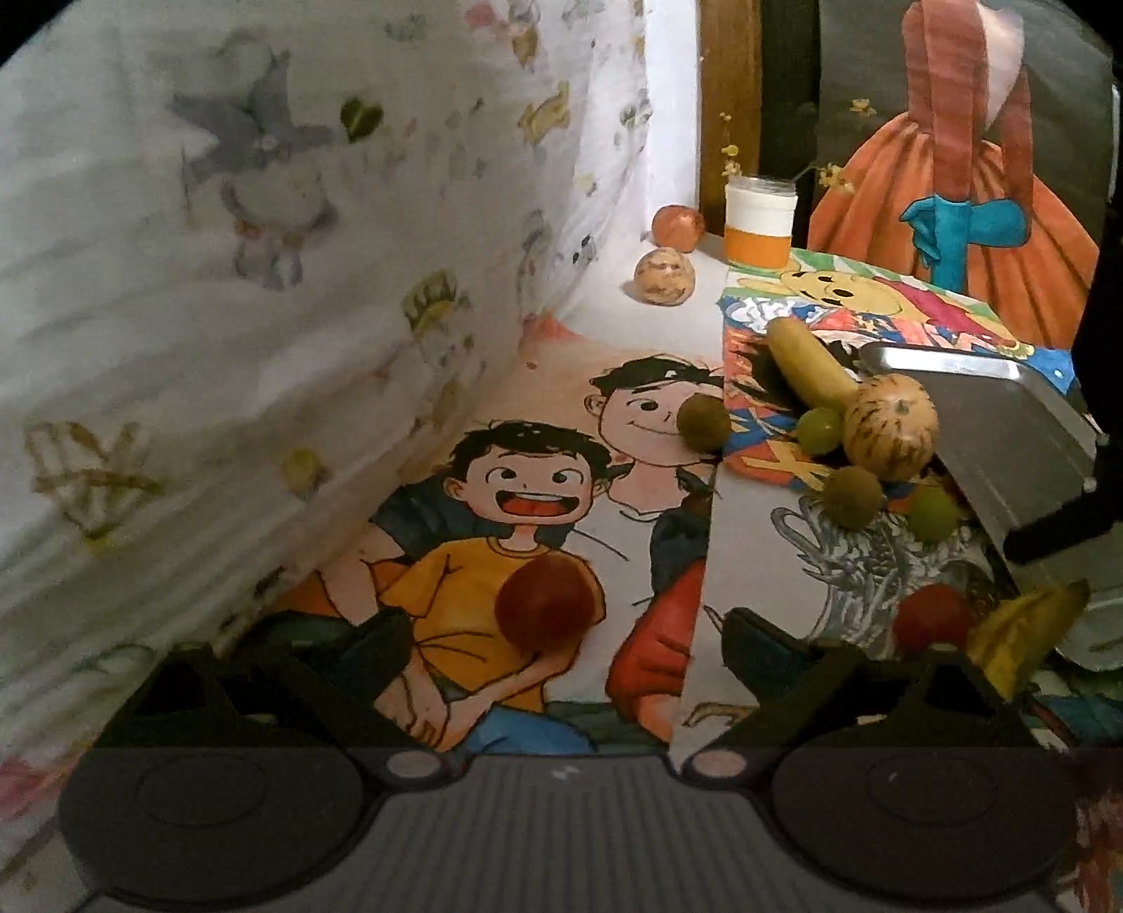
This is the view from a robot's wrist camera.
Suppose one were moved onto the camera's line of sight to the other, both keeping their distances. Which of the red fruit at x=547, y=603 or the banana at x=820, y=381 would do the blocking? the red fruit
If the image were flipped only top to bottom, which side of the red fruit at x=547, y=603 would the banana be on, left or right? right
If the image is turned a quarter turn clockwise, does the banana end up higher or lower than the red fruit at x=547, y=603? lower
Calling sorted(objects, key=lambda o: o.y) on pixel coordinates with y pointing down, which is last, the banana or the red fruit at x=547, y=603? the red fruit
